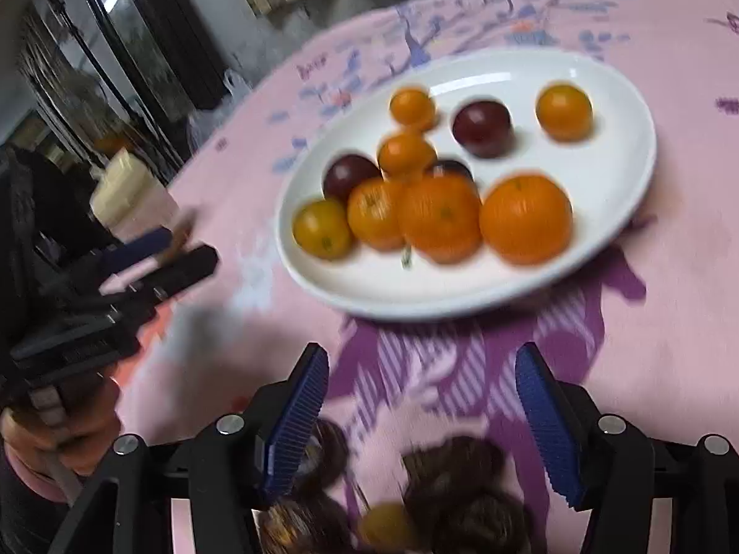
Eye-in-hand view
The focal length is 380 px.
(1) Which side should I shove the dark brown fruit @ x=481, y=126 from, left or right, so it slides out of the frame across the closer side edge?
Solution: left
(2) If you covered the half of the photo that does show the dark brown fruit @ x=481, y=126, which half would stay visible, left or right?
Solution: left
